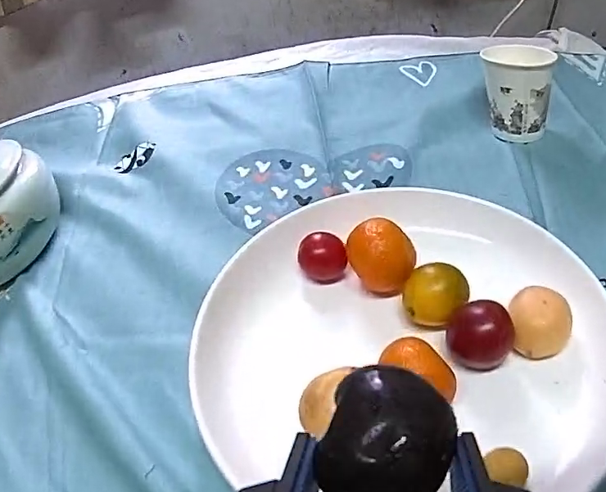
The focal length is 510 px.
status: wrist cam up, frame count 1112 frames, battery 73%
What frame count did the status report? It reported 1112 frames.
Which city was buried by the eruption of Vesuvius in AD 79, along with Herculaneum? Pompeii was buried by that eruption.
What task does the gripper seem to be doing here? Picking or placing fruit
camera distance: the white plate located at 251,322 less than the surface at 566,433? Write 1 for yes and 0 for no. 0
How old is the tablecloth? Can't tell its age from a photo.
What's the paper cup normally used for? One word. Drinking
